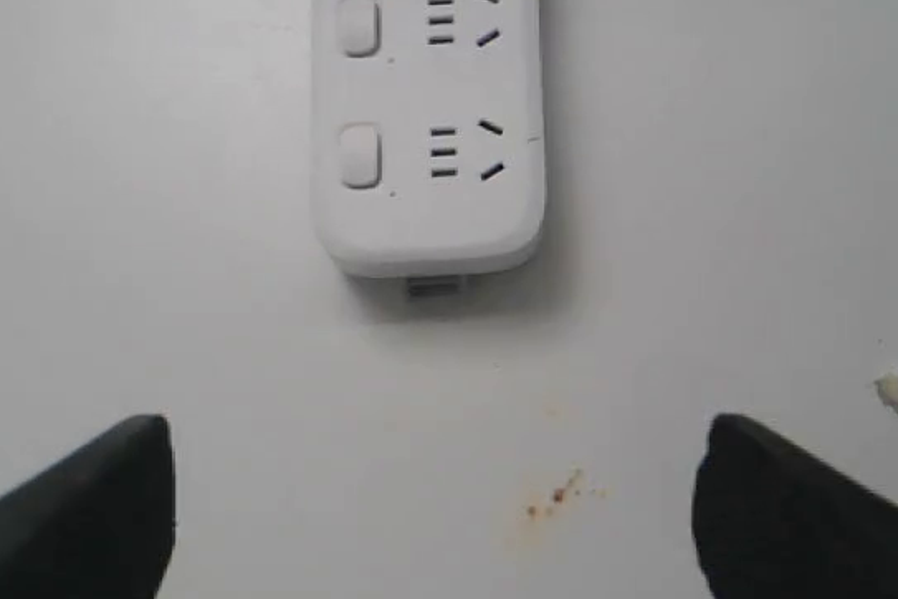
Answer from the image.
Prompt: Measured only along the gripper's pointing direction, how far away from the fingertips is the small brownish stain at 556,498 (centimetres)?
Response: 11.3 cm

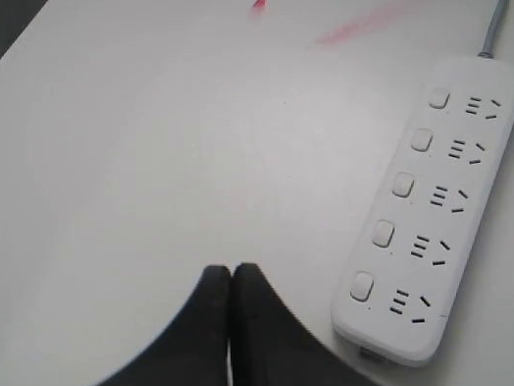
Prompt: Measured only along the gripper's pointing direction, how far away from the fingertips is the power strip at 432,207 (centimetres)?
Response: 22.0 cm

